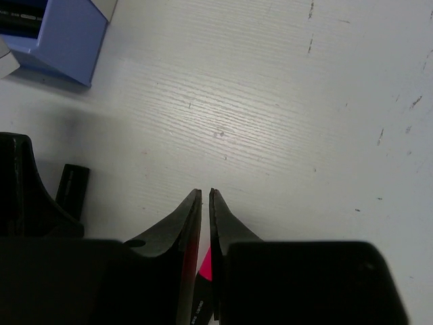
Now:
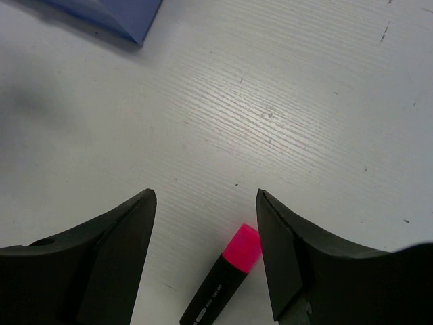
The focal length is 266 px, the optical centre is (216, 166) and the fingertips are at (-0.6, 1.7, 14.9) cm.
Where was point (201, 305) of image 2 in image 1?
[190, 322]
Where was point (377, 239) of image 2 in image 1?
[335, 230]
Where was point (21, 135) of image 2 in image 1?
out of view
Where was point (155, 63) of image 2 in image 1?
[106, 101]
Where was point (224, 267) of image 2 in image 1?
[203, 283]
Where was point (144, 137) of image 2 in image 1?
[107, 174]
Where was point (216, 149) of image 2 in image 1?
[177, 173]
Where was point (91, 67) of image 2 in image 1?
[43, 113]
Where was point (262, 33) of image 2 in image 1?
[202, 59]
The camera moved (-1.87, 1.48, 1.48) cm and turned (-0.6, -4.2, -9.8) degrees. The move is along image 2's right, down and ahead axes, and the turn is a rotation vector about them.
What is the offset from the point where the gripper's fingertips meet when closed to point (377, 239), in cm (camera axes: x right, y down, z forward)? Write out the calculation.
In image 1: (335, 230)
Lens distortion: small
Without the rotation = (335, 230) rotated by (0.6, 4.2, 9.8) degrees = (346, 251)
Shift in x = 346 - 377 = -31 px
Pixels from centre = 346 - 216 = 130 px
Depth = (focal length * move right - pixels from centre * move ahead) / shift = (266 * (-1.87) - 130 * 1.48) / (-31) = (-497.42 - 192.4) / (-31) = -689.82 / (-31) = 22.3 cm
Right of the camera ~ 13.7 cm
Down from the camera ~ 6.2 cm
Offset = (right, down, depth) - fingertips = (13.7, 6.2, 22.3) - (-0.6, 1.7, 14.9) = (14.3, 4.5, 7.4) cm
Between the fingers? no
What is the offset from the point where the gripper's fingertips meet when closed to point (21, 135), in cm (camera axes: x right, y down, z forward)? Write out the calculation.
In image 1: out of view, so can't triangulate
Depth ~ 26.8 cm
Right of the camera ~ -19.9 cm
Down from the camera ~ -3.2 cm
Offset = (right, down, depth) - fingertips = (-19.9, -3.2, 26.8) - (-0.6, 1.7, 14.9) = (-19.3, -4.9, 11.9) cm
Between the fingers? no
